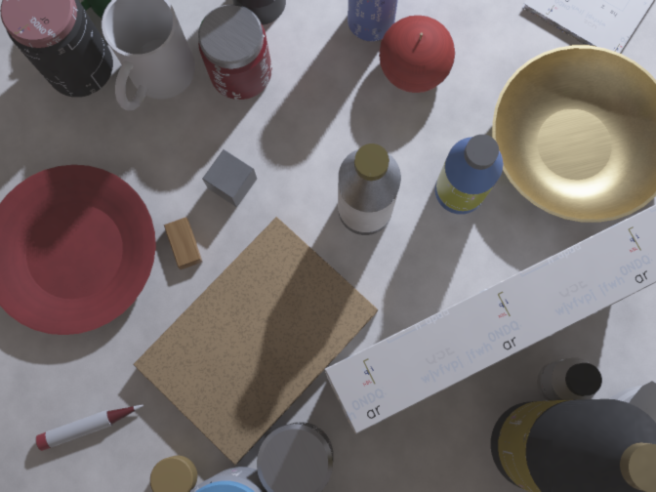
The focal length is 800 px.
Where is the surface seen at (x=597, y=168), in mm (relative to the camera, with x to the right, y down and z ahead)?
(291, -84, 862)

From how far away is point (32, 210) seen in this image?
2.803 ft

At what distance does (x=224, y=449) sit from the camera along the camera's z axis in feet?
2.592

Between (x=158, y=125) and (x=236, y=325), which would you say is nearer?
(x=236, y=325)

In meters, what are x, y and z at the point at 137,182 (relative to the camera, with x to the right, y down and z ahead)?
(-0.207, -0.069, 0.869)

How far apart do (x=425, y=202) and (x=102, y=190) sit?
1.134 ft

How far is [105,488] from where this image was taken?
2.643 ft

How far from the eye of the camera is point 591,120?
87.3 cm

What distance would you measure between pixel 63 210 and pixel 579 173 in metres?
0.555

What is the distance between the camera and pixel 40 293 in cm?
84.0

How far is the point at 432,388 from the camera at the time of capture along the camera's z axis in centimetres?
61.9

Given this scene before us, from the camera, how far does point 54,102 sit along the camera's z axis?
888 mm

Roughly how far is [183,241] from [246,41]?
0.215m

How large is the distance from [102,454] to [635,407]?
51.6cm

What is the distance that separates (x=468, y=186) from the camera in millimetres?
762

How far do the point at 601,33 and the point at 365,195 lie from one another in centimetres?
36.8

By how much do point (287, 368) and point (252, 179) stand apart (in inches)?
7.99

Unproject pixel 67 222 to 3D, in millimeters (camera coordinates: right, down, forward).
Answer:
(-278, -26, 857)

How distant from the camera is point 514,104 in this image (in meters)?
0.860
